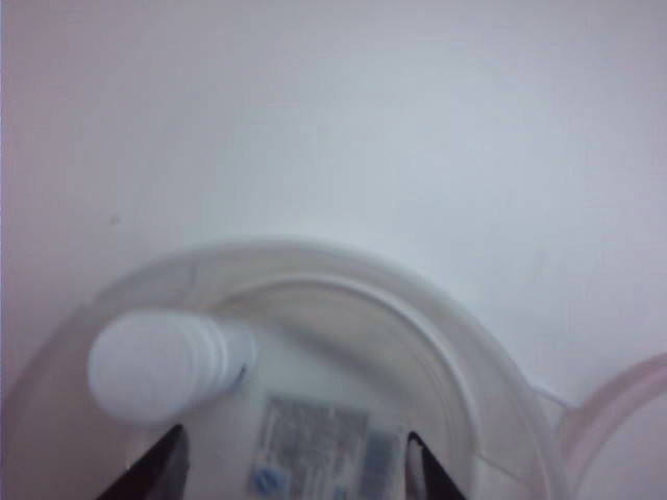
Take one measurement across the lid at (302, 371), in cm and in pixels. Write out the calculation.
Real size ≈ 19.7 cm
Edge pixels: (29, 371), (517, 371)
Size in the image = 517 - 29 = 488 px
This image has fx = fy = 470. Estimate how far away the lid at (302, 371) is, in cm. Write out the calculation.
Depth = focal length × real size / size in the image = 470 × 19.7 / 488 = 19.0 cm
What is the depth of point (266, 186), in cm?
19.7
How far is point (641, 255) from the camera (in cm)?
18.2
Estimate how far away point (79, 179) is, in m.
0.205
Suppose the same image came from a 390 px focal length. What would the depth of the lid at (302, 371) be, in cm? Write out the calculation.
Depth = focal length × real size / size in the image = 390 × 19.7 / 488 = 15.7 cm
